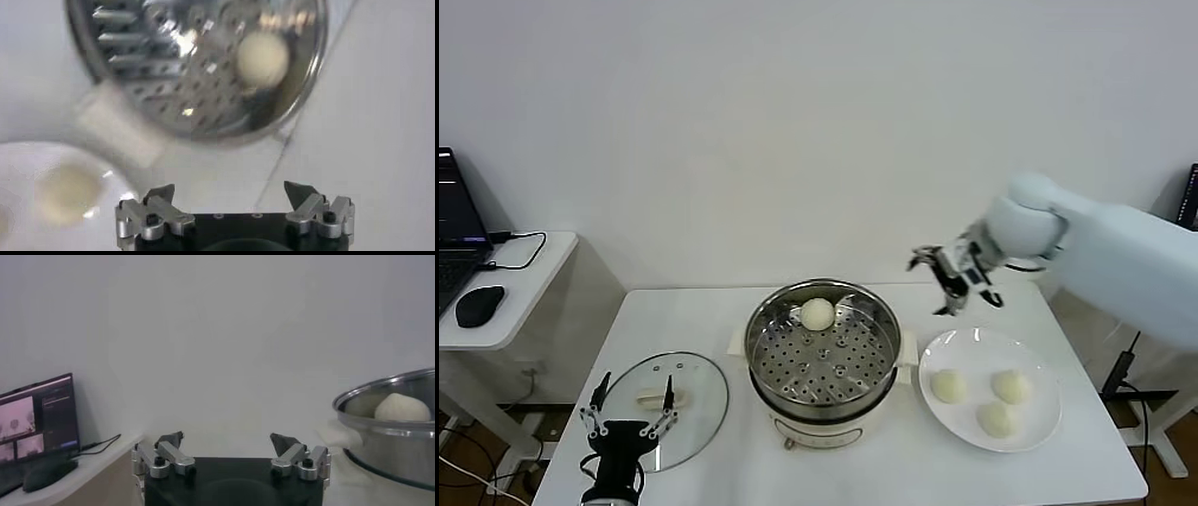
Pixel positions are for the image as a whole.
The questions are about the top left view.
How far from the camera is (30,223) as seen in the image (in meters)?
0.381

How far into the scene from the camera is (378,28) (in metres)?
0.610

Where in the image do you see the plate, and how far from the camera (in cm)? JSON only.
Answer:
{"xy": [70, 192], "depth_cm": 40.2}

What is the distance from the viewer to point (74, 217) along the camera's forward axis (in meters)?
0.408

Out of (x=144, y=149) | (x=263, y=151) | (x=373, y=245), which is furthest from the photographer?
(x=263, y=151)

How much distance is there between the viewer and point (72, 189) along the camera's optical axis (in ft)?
1.321

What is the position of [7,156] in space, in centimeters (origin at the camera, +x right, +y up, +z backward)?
(-27.6, -4.1, -35.1)

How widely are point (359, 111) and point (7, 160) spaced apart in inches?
23.34

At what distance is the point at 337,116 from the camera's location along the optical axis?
0.562 meters

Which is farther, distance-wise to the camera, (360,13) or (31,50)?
(360,13)

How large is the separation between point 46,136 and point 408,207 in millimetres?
531

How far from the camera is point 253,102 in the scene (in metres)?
0.367

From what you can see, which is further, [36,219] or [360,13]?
[360,13]

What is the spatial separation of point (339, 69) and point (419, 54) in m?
0.161

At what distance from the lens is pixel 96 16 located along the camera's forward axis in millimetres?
275

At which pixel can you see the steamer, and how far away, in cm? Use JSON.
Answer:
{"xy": [108, 28], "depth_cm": 28.2}

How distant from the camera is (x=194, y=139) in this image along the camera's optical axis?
0.929ft

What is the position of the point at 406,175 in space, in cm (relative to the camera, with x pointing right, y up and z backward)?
(28.9, -7.6, -40.4)

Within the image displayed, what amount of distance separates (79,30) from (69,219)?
0.949ft
